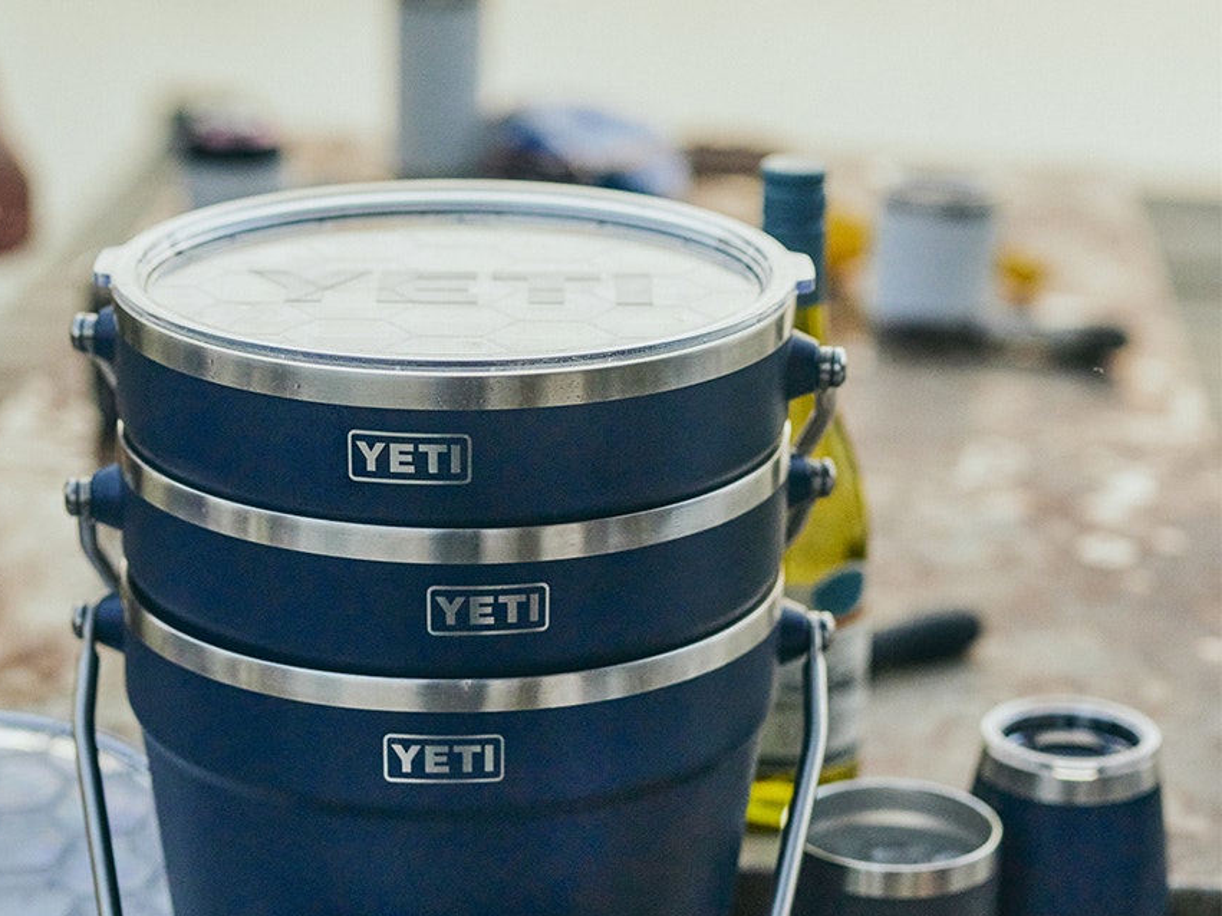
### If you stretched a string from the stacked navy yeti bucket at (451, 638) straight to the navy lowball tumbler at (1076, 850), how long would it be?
Roughly 33.7 centimetres in a straight line.

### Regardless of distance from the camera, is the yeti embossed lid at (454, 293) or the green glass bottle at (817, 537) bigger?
The green glass bottle is larger.

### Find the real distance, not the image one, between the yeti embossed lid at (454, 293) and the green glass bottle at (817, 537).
roughly 33.4 centimetres

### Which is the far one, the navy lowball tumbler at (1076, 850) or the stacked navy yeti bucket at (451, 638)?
My answer is the navy lowball tumbler.

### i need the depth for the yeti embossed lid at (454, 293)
108.4 centimetres, roughly.

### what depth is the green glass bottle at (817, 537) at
135.9 centimetres, roughly.

